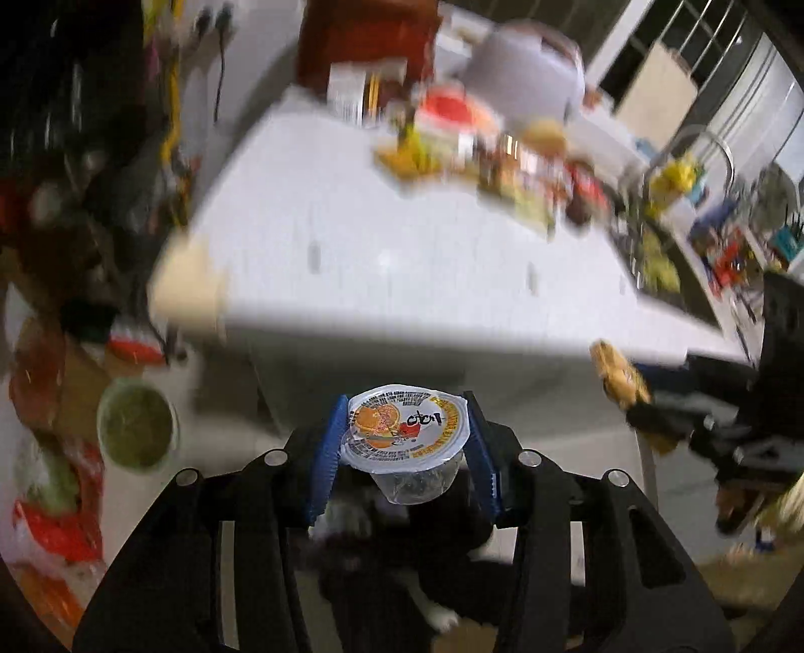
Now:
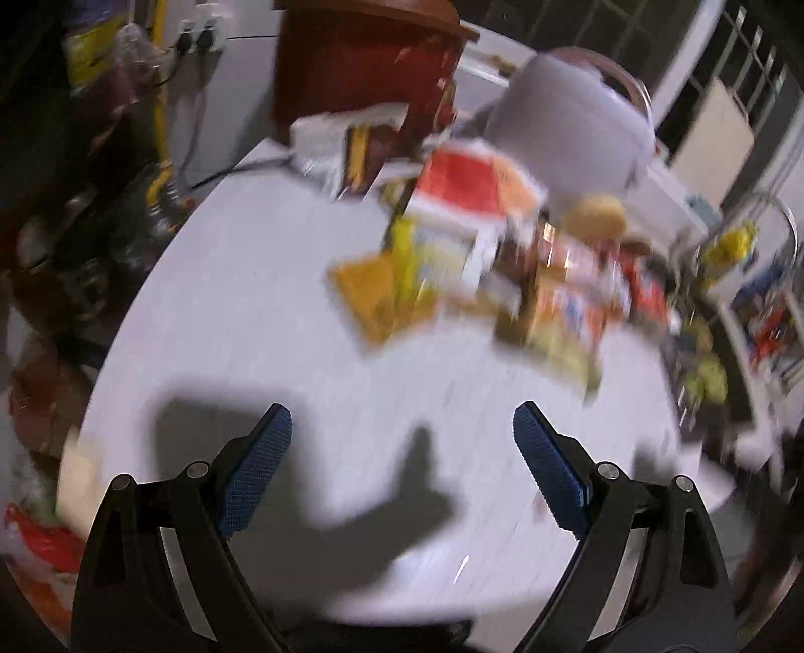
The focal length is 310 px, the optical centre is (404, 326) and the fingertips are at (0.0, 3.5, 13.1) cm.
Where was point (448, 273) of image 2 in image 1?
[445, 158]
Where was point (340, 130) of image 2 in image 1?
[361, 74]
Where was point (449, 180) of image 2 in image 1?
[438, 107]
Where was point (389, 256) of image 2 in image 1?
[407, 146]
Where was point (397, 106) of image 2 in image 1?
[400, 59]
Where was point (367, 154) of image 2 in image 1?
[379, 93]
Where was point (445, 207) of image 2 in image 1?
[437, 122]
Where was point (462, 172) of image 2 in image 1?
[445, 103]
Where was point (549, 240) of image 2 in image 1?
[507, 143]
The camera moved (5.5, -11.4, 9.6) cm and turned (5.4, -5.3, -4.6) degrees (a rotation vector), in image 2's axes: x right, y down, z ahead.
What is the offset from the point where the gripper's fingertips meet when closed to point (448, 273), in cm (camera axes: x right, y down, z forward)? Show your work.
Match in image 1: (445, 158)
Lens distortion: too large to triangulate
Depth by eye ≈ 19.7 cm
Right of the camera = (x − centre x) × depth ÷ focal length = (448 − 404) × 19.7 ÷ 310 = 2.8 cm
Down from the camera = (y − centre y) × depth ÷ focal length = (273 − 326) × 19.7 ÷ 310 = -3.4 cm
Offset = (right, down, depth) − fingertips = (2.8, -3.4, 19.7) − (0.0, 3.5, 13.1) = (2.8, -6.9, 6.6) cm
Between the fingers? no
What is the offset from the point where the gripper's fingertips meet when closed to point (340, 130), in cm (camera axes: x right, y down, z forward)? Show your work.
Match in image 1: (361, 74)
Lens distortion: large, but it has little effect on this depth
Corrected for the turn = (361, 74) rotated by (-5.4, 5.3, 4.6) degrees = (410, 119)
Disparity in x = 410 − 340 = 70 px
Pixels from centre = 410 − 404 = 6 px
Depth = (focal length × move right − pixels from centre × move ahead) ÷ disparity = (310 × 5.5 − 6 × 9.6) ÷ 70 = (1705 − 57.6) ÷ 70 = 1647.4 ÷ 70 = 23.5 cm
Right of the camera ≈ -5.7 cm
Down from the camera ≈ -17.7 cm
Offset = (right, down, depth) − fingertips = (-5.7, -17.7, 23.5) − (0.0, 3.5, 13.1) = (-5.7, -21.2, 10.4) cm
Between the fingers? no
